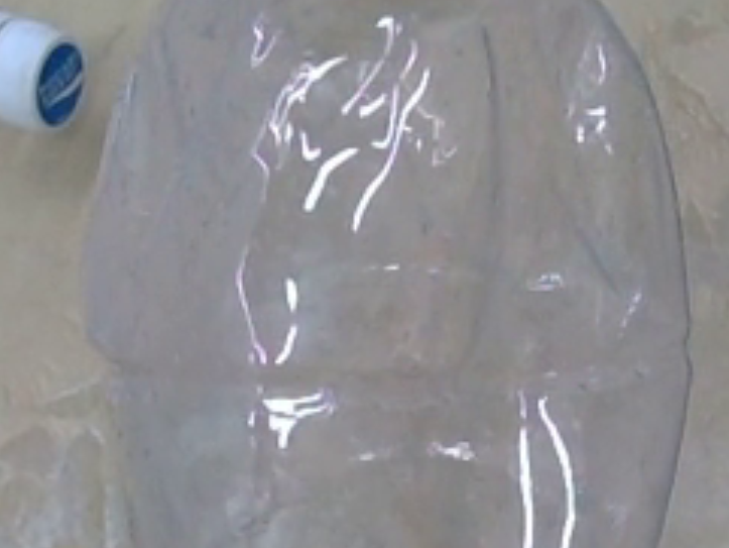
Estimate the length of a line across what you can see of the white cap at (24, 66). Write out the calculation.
Real size ≈ 3.0 cm
Edge pixels: (7, 123), (38, 22)
Apparent size = sqrt((38 - 7)^2 + (123 - 22)^2) = 106 px
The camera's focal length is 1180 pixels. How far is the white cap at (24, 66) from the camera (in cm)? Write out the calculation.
Distance from the camera = focal length * real size / apparent size = 1180 * 3.0 / 106 = 33.4 cm
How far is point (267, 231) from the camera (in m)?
0.089
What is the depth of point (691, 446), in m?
0.333
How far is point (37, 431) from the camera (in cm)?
33.9
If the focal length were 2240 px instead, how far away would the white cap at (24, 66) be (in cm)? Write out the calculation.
Distance from the camera = focal length * real size / apparent size = 2240 * 3.0 / 106 = 63.4 cm
